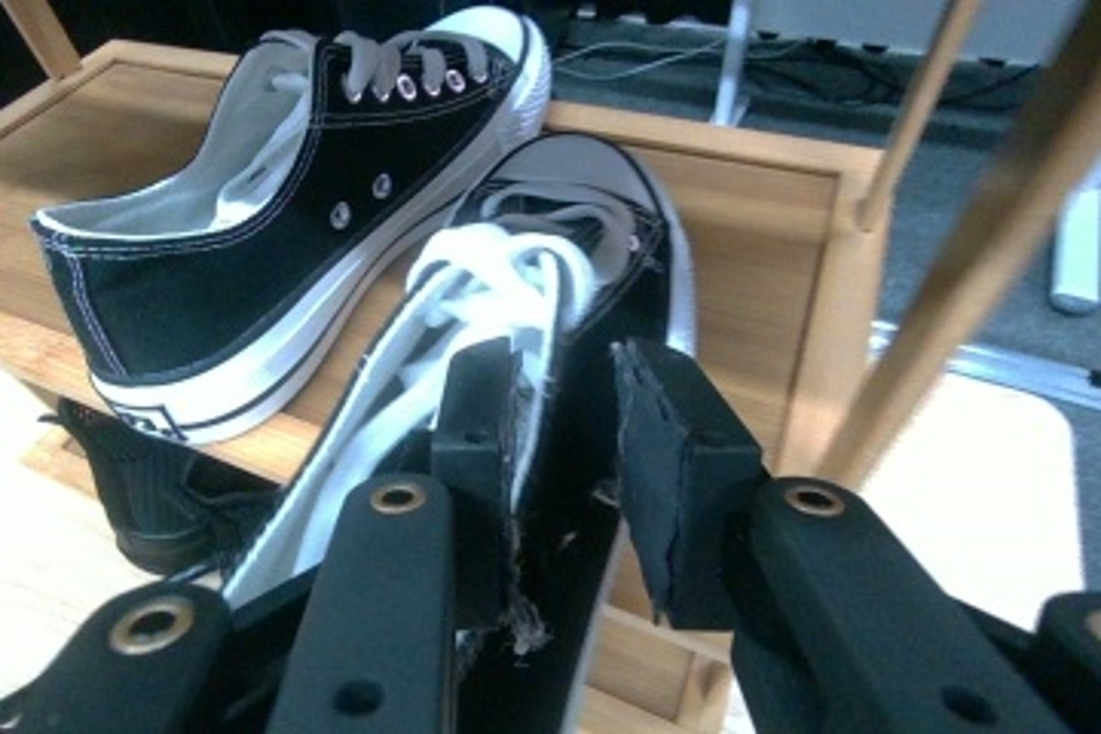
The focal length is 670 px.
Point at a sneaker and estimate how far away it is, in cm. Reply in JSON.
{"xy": [215, 267], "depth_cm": 18.7}
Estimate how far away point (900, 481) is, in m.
0.389
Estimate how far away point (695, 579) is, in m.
0.079
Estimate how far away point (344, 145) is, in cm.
20.8
